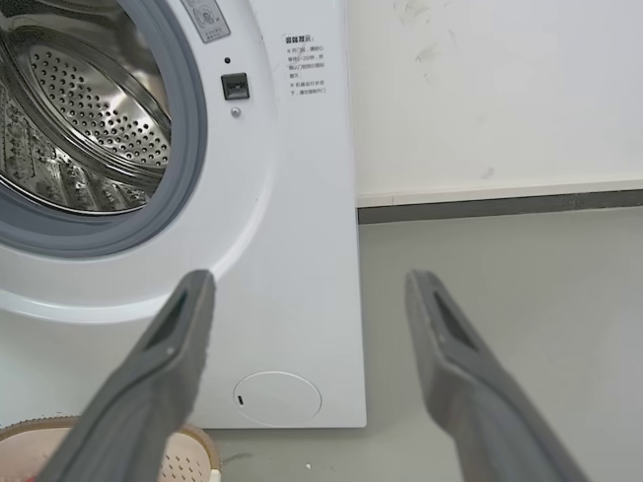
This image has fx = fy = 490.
Ranking the spot at pixel column 399, row 49 and the spot at pixel column 128, row 431 by distance from the camera, which comes out farther?
a) the spot at pixel column 399, row 49 b) the spot at pixel column 128, row 431
Answer:
a) the spot at pixel column 399, row 49
Find the distance between the big white washing machine located at column 295, row 232 and the camera.
a) 96 inches b) 56 inches c) 33 inches d) 19 inches
Answer:
d) 19 inches
what's the real distance the spot at pixel column 399, row 49 to the spot at pixel column 65, row 292
a) 43 inches b) 30 inches
Answer:
b) 30 inches
